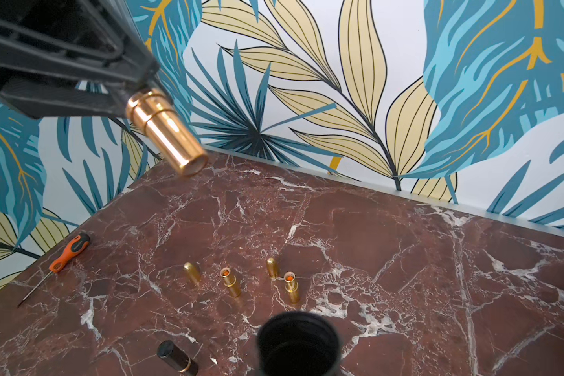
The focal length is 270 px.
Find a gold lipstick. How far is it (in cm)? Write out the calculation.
Pixel: (166, 132)
Edge pixels: (154, 143), (181, 120)
Size in the image = √((181 − 154)² + (143 − 120)²) = 35 px
Actual size ≈ 1.6 cm
Distance = focal length × actual size / size in the image = 270 × 1.6 / 35 = 12.3 cm
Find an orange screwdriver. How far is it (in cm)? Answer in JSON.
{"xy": [68, 251], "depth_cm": 52.8}
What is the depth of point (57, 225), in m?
0.628
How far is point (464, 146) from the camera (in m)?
0.463
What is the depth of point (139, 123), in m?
0.121
